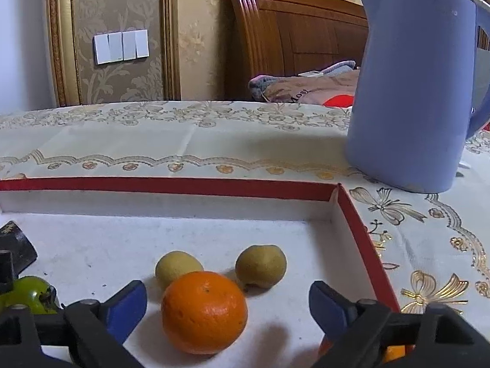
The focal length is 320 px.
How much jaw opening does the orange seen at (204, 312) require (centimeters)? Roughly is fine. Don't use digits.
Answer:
Four centimetres.
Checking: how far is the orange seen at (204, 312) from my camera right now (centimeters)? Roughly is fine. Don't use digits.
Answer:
Fourteen centimetres.
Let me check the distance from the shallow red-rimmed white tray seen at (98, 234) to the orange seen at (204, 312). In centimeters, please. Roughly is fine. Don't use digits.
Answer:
Fourteen centimetres.
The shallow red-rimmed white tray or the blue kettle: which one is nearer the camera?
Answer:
The shallow red-rimmed white tray.
